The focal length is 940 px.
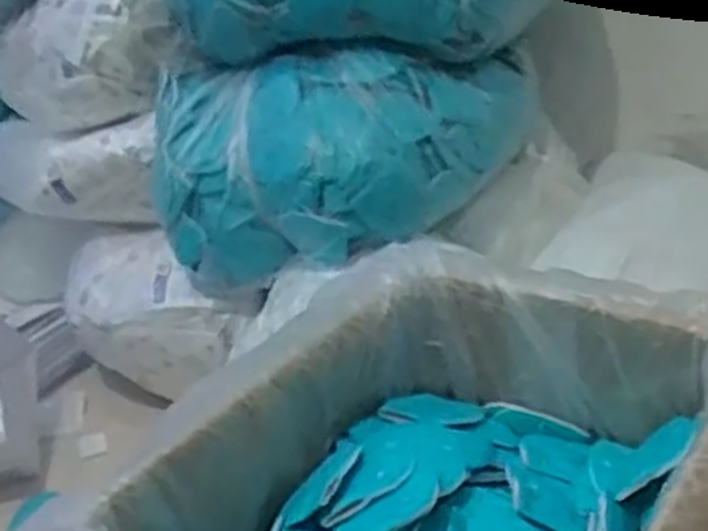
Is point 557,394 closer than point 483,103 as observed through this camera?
Yes

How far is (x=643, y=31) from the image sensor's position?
207.8 centimetres

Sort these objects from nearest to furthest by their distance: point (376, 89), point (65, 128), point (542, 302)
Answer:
point (542, 302) → point (376, 89) → point (65, 128)

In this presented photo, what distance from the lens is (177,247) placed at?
5.652 ft

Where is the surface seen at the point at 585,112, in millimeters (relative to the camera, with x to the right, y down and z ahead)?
(539, -356, 2182)

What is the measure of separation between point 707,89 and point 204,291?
3.902 feet

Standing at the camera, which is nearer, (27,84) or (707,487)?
(707,487)

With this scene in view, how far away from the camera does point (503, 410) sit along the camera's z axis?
3.778 feet

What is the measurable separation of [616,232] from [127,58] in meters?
1.01

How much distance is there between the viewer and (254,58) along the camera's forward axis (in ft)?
5.63

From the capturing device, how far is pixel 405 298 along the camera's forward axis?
113.3 centimetres

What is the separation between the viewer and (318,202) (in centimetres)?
160.6

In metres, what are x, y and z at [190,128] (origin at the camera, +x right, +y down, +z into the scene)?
(-0.299, -0.251, 1.736)

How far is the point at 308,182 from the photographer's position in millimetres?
1629

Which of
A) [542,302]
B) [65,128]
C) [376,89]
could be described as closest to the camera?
[542,302]

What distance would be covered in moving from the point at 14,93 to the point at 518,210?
1.05 meters

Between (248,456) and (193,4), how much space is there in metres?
1.01

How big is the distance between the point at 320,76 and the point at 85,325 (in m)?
0.70

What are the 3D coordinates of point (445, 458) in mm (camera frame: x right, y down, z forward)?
(90, 189, 920)

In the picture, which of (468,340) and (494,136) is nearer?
(468,340)

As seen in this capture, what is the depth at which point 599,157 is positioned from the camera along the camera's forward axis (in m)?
2.19

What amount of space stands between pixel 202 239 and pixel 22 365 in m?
0.47

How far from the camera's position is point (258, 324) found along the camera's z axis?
1682 mm
